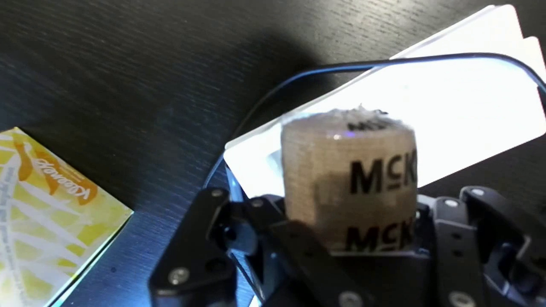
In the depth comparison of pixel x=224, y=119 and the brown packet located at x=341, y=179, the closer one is the brown packet located at x=341, y=179.
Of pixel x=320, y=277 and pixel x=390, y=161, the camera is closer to pixel x=320, y=277.
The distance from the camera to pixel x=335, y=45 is 22.0 cm.
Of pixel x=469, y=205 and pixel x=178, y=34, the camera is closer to pixel x=469, y=205.
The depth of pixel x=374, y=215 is 11.2 cm.
